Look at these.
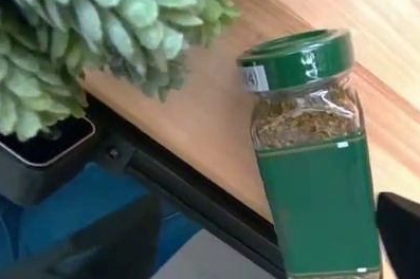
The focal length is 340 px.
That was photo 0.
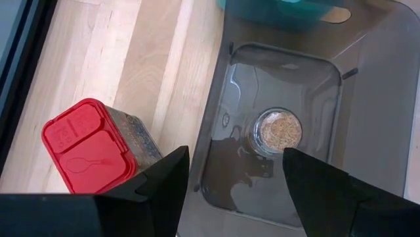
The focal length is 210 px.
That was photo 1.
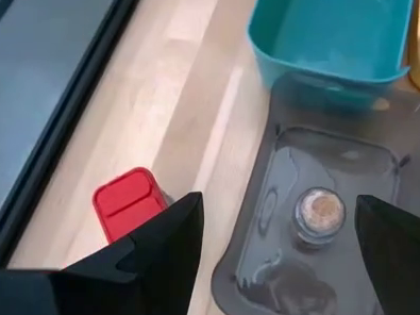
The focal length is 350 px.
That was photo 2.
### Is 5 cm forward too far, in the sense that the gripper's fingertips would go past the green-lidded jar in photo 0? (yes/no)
yes

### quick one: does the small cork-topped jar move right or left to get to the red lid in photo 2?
left

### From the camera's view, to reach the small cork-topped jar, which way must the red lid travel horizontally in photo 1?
right

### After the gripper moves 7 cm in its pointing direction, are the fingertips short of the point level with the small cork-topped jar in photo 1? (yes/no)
no

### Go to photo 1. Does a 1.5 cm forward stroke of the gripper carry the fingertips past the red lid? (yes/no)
no

